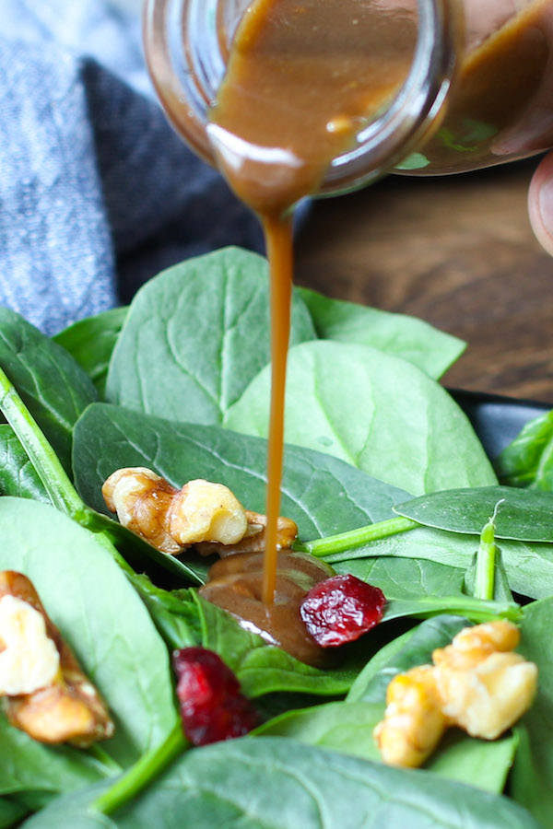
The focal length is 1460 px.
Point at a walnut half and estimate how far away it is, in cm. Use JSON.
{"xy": [188, 514], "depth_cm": 23.5}
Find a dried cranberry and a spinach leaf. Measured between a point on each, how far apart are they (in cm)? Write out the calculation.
Dried cranberry: pixel (210, 697), depth ~ 20.0 cm
Spinach leaf: pixel (226, 464), depth ~ 26.6 cm
Difference across the image ~ 3.0 cm
Depth difference = 26.6 - 20.0 = 6.6 cm
Distance = sqrt(difference across the image**2 + depth difference**2) = sqrt(3.0**2 + 6.6**2) = 7.2 cm
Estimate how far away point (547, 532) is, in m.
0.24
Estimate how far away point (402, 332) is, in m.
0.31
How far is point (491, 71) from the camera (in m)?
0.22
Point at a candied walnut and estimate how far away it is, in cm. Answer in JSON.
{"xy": [459, 693], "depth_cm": 19.8}
